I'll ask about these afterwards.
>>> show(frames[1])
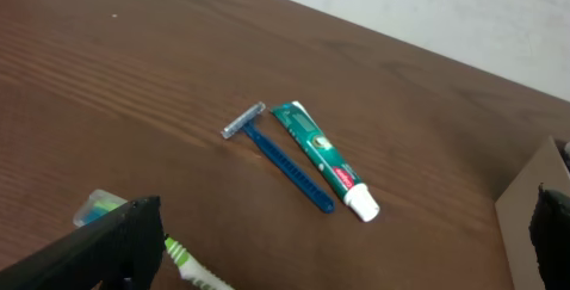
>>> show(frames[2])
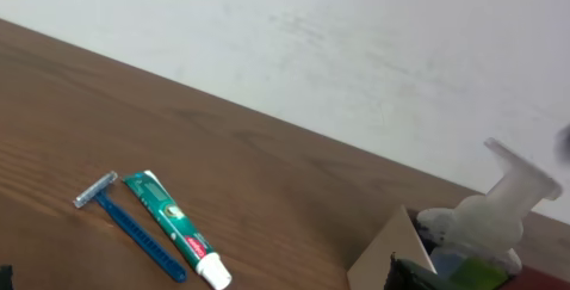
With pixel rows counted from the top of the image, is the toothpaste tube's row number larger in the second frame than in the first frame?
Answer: Yes
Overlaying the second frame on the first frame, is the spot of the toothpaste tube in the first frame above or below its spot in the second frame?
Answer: Above
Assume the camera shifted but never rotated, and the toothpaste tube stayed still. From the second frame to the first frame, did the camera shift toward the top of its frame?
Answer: No
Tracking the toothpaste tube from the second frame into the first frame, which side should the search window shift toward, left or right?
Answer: Right
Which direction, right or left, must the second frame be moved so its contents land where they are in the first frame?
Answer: Right
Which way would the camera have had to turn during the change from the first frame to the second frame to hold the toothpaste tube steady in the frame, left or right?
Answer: Left
